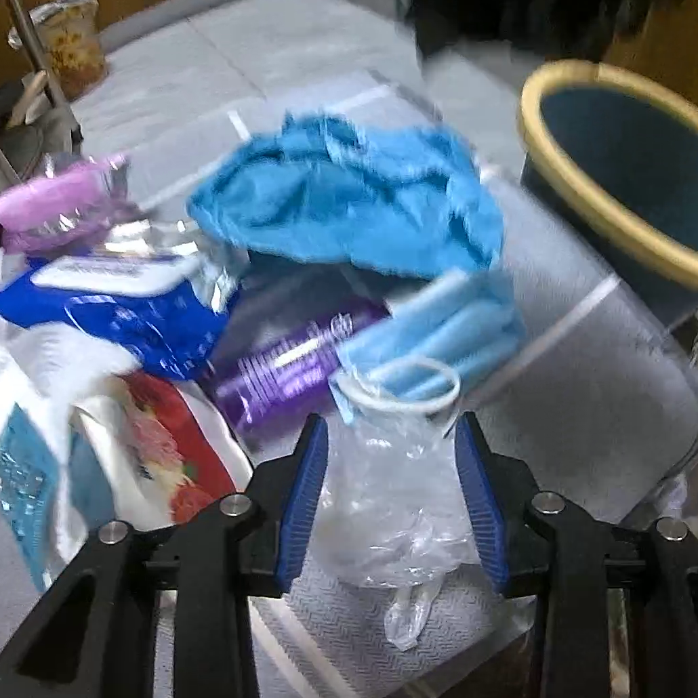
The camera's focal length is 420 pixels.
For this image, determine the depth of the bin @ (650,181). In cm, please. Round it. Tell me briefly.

From the lens, the bin @ (650,181) is about 38 centimetres away.

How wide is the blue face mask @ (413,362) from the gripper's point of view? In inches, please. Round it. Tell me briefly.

In reality, the blue face mask @ (413,362) is 2 inches wide.

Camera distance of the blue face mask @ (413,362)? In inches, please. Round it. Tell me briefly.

The blue face mask @ (413,362) is at a depth of 7 inches.

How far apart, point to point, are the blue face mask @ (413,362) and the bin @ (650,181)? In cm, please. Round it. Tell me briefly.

From the blue face mask @ (413,362) to the bin @ (650,181) it is 38 centimetres.

